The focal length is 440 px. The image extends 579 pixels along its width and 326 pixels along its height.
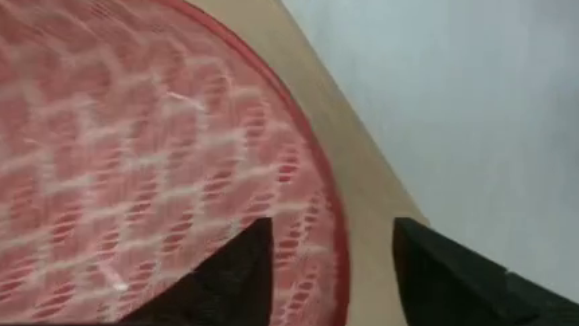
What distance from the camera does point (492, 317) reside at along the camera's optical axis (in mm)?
62

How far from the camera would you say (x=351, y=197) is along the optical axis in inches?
6.85

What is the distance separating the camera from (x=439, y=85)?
0.307m

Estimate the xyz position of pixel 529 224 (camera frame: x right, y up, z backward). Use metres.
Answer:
(0.169, -0.043, -0.303)

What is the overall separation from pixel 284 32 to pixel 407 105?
0.531 feet

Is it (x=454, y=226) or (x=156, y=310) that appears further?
(x=454, y=226)

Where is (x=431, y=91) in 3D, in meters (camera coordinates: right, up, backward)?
(0.101, 0.051, -0.307)

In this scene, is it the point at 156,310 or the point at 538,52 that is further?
the point at 538,52

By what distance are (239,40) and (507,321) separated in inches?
5.53

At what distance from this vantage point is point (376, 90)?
12.25 inches

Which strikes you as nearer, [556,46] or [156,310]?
[156,310]

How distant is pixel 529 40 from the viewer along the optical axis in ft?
0.986

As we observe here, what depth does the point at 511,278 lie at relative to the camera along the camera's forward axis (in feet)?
0.234

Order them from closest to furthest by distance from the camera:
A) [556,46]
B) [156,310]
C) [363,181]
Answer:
[156,310] < [363,181] < [556,46]

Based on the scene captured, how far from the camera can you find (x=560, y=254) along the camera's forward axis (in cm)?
30.1

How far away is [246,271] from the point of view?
0.074m

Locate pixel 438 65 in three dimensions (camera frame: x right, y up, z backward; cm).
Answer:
(10.6, 7.0, -30.7)

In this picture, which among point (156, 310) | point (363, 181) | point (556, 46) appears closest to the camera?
point (156, 310)

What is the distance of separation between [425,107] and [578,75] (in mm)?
107

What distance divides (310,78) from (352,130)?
2.7cm

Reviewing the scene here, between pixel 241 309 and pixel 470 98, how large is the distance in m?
0.281

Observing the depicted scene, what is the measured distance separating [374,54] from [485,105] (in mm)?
86

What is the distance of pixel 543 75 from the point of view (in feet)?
0.984
